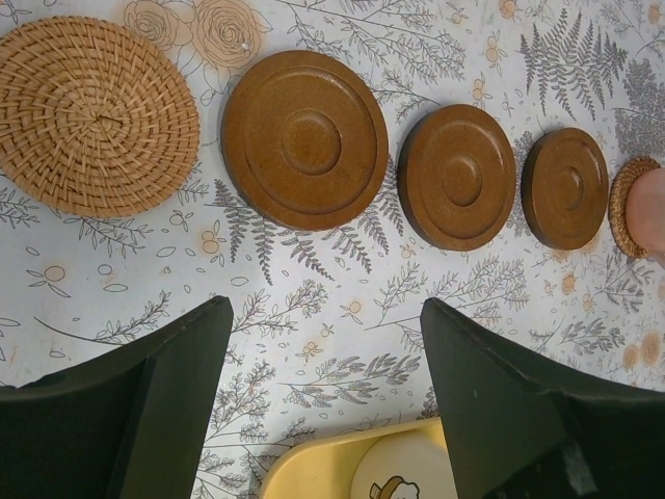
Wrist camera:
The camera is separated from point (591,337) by 0.405 meters.
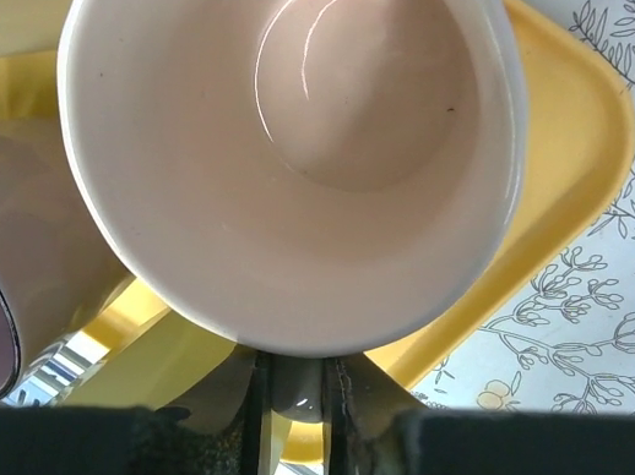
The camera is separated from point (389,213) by 0.132 meters.
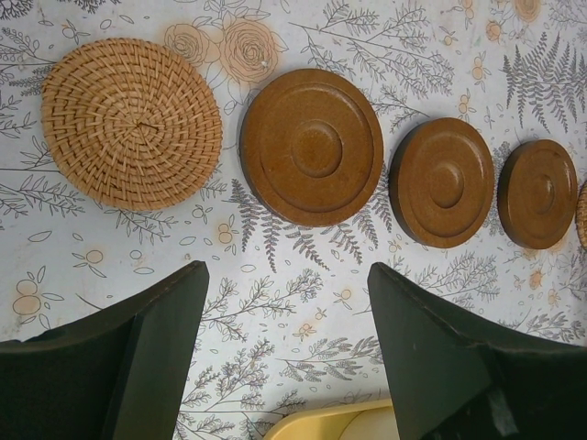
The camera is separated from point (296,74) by 0.237 meters.
